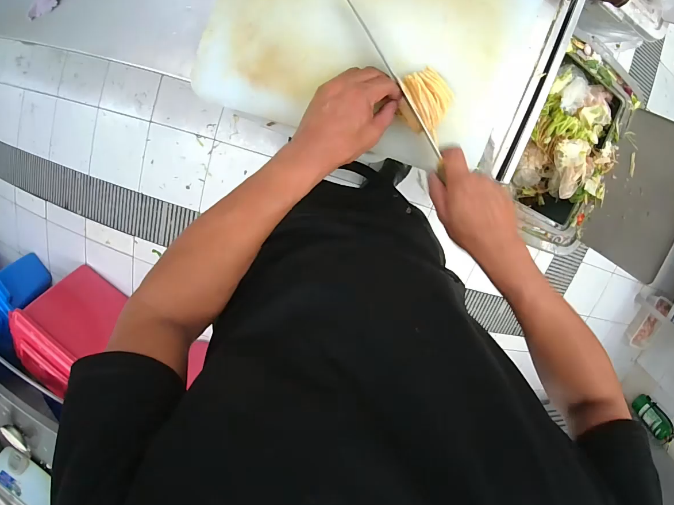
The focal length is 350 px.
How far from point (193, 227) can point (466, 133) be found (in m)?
0.343

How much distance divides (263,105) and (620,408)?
20.99 inches

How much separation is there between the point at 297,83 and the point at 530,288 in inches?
13.87

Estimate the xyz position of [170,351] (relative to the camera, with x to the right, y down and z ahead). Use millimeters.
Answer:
(-138, 81, 257)

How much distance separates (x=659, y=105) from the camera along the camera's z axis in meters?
1.101

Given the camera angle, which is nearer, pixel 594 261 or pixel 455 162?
pixel 455 162

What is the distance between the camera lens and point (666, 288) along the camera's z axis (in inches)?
63.00

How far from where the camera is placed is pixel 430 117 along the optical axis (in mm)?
394

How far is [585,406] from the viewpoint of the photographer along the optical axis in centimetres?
28.5

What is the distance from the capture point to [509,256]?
0.335 meters

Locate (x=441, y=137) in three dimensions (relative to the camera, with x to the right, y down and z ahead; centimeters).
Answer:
(12.7, -14.3, 40.7)

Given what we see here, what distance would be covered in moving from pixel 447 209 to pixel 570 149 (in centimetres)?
47.0

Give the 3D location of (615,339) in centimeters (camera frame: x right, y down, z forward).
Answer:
(193.4, 68.3, 187.2)

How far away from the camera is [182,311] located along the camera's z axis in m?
0.295

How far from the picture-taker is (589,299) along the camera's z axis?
158.9 centimetres

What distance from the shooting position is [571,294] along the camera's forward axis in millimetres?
1567

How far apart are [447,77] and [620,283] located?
77.44 inches

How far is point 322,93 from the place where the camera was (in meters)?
0.334

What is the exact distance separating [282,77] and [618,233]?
723mm
